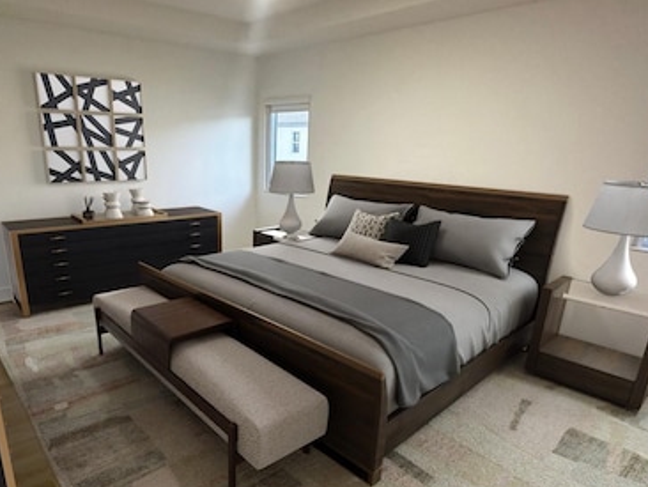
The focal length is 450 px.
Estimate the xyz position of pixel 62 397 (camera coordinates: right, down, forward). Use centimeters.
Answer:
(-152, 90, 240)

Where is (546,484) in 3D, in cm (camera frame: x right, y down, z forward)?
(99, 110, 210)

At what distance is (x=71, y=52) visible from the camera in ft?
12.7

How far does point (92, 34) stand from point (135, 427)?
3.48m

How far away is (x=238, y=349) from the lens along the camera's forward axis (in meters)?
2.21

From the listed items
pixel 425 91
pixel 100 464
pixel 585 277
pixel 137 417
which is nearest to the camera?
pixel 100 464

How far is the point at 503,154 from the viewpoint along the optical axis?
359 cm

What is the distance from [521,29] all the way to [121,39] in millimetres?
3306

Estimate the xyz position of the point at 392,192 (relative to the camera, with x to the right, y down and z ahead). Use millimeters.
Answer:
(556, -419, 4115)

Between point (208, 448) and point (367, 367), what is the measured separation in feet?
2.99

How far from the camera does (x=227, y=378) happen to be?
1.96 meters

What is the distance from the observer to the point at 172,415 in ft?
7.63

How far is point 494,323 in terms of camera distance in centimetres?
273

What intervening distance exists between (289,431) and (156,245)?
9.59ft

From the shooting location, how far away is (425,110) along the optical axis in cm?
397

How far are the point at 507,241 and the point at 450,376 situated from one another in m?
1.23

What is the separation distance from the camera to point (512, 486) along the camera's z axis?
6.79 ft

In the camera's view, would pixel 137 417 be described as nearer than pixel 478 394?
Yes

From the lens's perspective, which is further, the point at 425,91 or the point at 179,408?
the point at 425,91

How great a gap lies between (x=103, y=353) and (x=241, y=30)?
3.31 meters

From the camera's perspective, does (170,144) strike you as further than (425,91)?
Yes

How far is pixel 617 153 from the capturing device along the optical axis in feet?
10.3

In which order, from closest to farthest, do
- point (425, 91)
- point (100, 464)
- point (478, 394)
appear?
point (100, 464) → point (478, 394) → point (425, 91)
